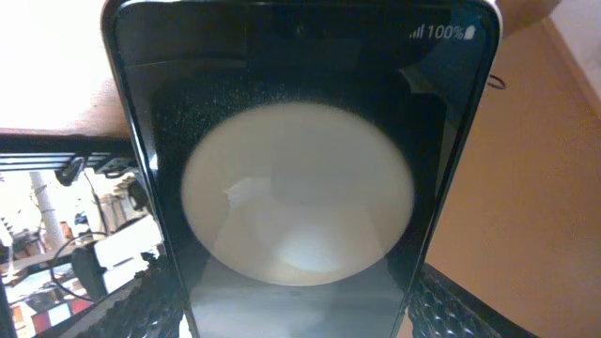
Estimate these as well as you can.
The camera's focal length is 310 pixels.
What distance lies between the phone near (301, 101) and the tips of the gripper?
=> 0.058 m
